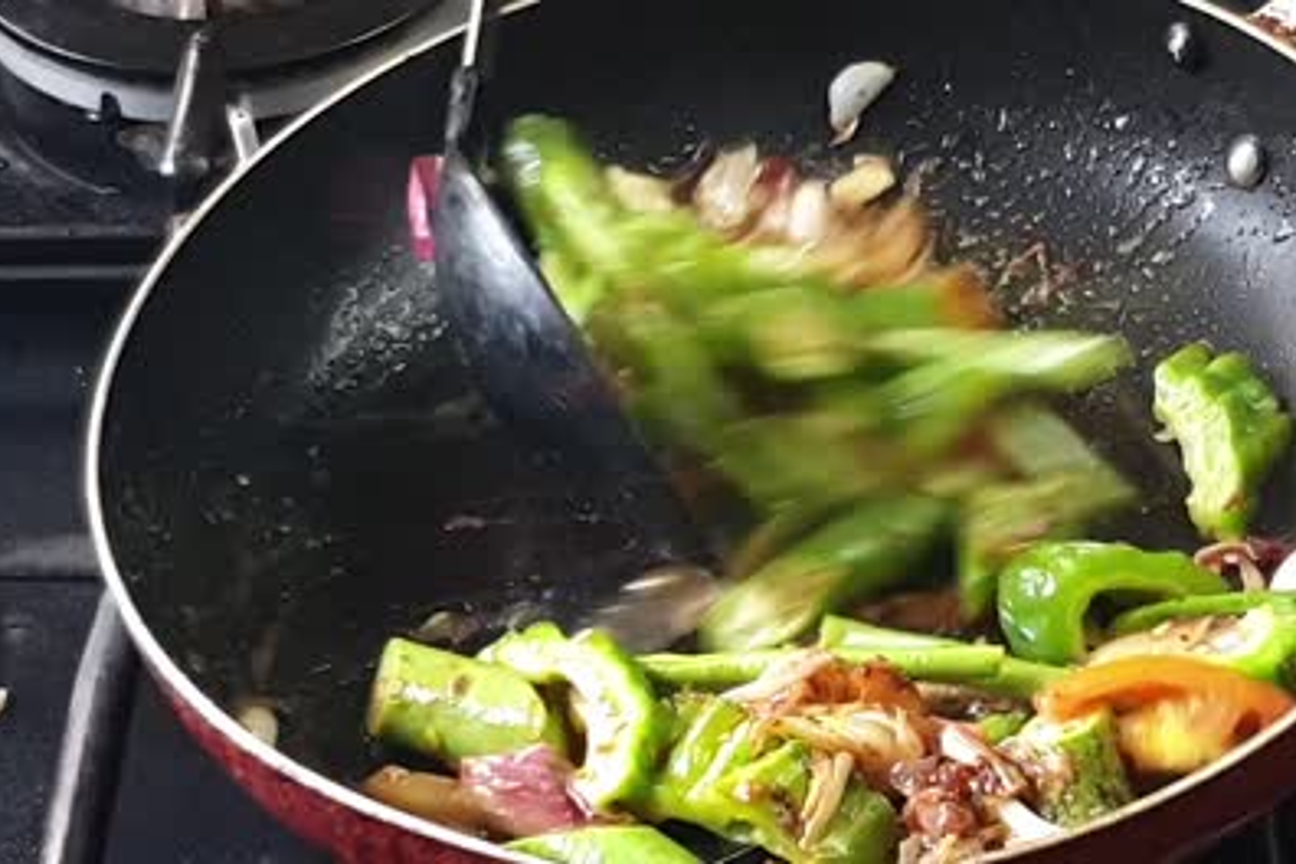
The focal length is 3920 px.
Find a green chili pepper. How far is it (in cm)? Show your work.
Location: (760, 662)
Edges: (643, 666), (1006, 659)
Size in pixels = √((1006 − 643)² + (666 − 659)²) = 363 px
True size ≈ 6.5 cm
Distance from the camera = focal length × true size / size in pixels = 3920 × 6.5 / 363 = 70.2 cm
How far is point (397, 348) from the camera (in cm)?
80.8
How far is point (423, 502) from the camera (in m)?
0.77
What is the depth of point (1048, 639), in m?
0.71
